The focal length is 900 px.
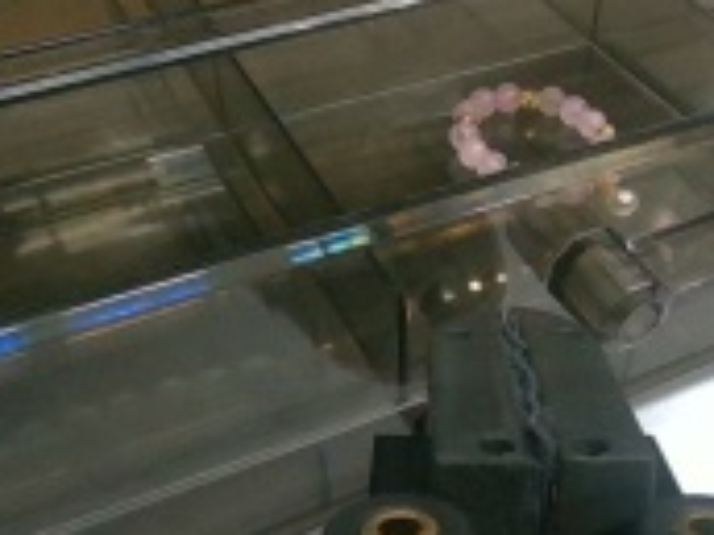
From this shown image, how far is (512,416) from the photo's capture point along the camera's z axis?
8.2 centimetres

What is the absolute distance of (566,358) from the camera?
0.09 metres

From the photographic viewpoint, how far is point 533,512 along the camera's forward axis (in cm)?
7.5

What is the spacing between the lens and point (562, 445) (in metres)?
0.08

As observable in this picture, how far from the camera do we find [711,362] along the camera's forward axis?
206mm

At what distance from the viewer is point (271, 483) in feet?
0.53

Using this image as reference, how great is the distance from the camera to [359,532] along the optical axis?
0.07m

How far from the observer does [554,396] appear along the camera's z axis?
85 millimetres

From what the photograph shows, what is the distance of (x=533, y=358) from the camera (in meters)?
0.09
